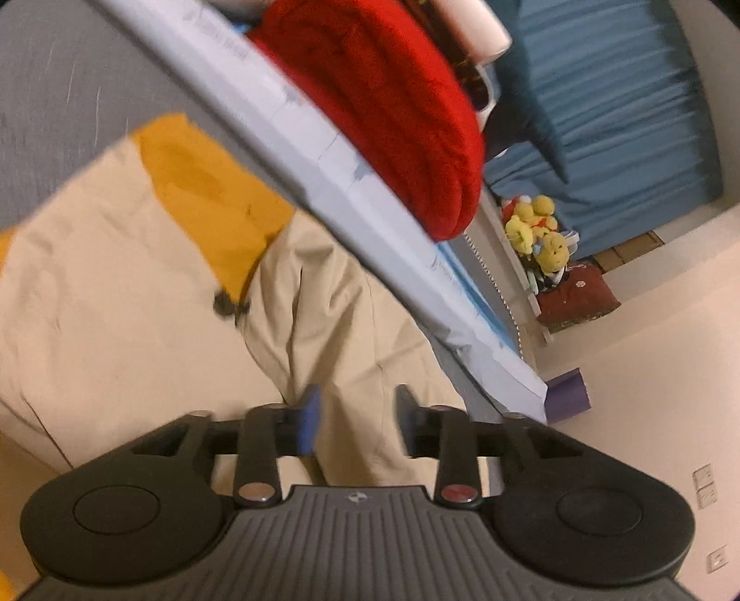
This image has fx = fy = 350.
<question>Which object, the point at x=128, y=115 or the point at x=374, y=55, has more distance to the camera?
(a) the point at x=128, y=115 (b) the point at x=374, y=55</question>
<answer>(b)</answer>
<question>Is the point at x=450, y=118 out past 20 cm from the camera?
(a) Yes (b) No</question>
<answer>(a)</answer>
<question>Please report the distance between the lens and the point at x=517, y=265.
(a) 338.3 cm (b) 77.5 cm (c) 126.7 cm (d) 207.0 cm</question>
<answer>(c)</answer>
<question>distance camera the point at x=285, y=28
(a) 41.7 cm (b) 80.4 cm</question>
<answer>(a)</answer>
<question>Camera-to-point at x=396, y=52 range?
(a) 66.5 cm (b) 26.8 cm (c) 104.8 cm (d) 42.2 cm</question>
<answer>(d)</answer>
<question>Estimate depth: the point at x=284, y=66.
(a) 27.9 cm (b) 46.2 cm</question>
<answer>(b)</answer>
